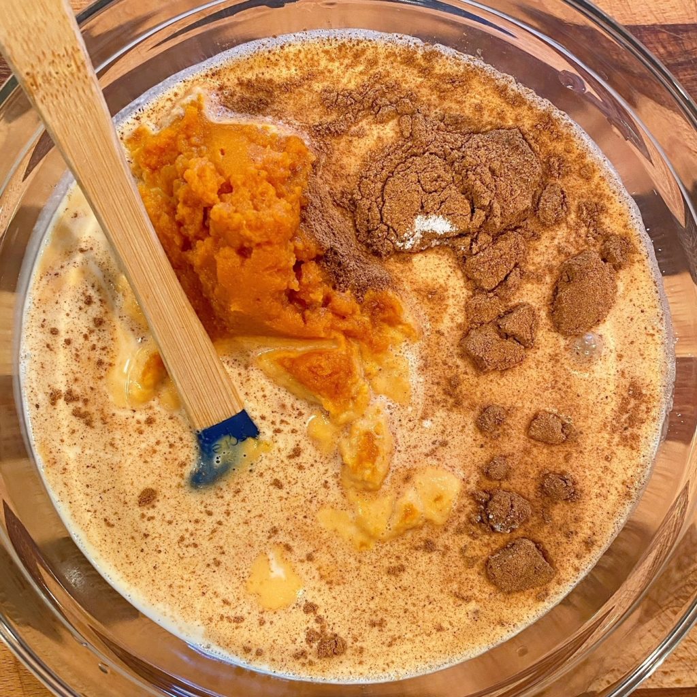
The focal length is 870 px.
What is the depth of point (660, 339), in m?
0.285
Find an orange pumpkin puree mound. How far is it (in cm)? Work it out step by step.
Location: (246, 231)
Edges: (146, 126), (376, 350)
Size in pixels = sqrt((376 - 146)**2 + (350 - 126)**2) = 321 px
Physical size ~ 9.4 cm
Distance = focal length * physical size / size in pixels = 870 * 9.4 / 321 = 25.5 cm
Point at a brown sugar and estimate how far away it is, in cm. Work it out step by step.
Location: (582, 293)
Edges: (567, 336), (597, 253)
Size in pixels = sqrt((597 - 567)**2 + (336 - 253)**2) = 88 px
Physical size ~ 2.8 cm
Distance = focal length * physical size / size in pixels = 870 * 2.8 / 88 = 27.7 cm
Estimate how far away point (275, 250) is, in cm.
24.3
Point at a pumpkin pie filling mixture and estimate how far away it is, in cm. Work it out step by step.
Location: (358, 358)
Edges: (236, 661), (475, 60)
Size in pixels = sqrt((475 - 236)**2 + (661 - 60)**2) = 647 px
Physical size ~ 20.2 cm
Distance = focal length * physical size / size in pixels = 870 * 20.2 / 647 = 27.2 cm
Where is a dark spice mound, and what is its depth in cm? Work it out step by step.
Location: (444, 185)
Edges: (354, 207), (539, 163)
Size in pixels = sqrt((539 - 354)**2 + (207 - 163)**2) = 190 px
Physical size ~ 5.8 cm
Distance = focal length * physical size / size in pixels = 870 * 5.8 / 190 = 26.6 cm
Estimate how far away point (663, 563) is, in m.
0.274
